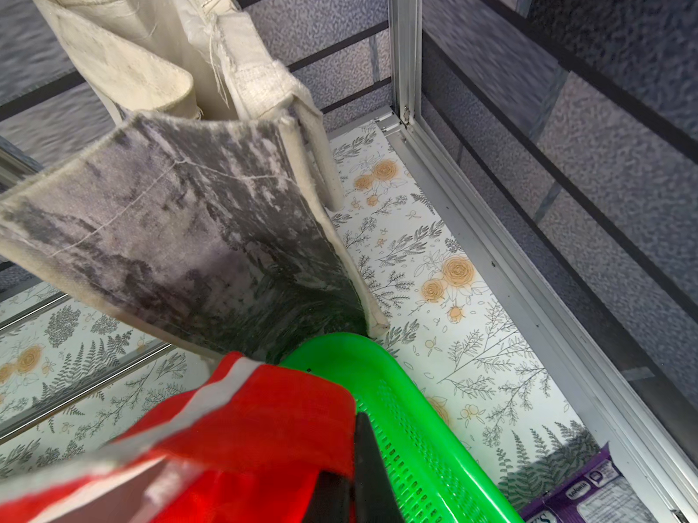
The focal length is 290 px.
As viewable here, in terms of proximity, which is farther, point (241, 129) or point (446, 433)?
point (446, 433)

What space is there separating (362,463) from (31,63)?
533 millimetres

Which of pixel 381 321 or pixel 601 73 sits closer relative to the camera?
pixel 601 73

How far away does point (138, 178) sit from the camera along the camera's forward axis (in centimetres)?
13.9

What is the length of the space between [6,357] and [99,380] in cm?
19.5

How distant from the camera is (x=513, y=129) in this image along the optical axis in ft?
1.166

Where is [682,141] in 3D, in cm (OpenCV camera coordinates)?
(22.8, -7.6, 20.2)

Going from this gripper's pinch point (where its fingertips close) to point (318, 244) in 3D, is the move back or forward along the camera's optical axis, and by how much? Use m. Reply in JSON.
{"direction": "forward", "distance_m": 0.087}

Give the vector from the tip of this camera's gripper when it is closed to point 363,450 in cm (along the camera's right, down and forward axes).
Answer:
(0.4, -0.5, -1.9)

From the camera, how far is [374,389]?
1.031ft

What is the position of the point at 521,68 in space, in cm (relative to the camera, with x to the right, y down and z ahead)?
(17.9, -18.7, 30.6)

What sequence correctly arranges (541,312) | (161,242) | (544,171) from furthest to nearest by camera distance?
(541,312), (544,171), (161,242)

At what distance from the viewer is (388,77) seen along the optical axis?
21.08 inches

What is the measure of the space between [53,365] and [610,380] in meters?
0.746

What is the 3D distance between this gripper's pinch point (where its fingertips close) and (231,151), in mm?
111

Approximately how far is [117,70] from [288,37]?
0.261 meters

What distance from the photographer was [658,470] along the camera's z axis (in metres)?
0.289

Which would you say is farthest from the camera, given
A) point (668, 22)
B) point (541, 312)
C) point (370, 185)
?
point (370, 185)

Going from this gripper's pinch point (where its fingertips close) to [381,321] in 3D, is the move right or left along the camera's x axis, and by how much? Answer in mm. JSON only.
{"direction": "right", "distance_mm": 42}

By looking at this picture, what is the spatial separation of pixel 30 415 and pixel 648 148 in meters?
0.730

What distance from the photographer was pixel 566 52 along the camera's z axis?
253mm

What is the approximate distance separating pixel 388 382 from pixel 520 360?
17.3cm

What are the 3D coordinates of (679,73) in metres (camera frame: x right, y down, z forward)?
(0.211, -0.112, 0.189)

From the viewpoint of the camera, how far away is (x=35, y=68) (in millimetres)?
347

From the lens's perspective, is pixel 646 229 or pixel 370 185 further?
pixel 370 185

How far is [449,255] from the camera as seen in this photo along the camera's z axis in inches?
15.72

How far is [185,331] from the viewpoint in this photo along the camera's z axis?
0.656ft
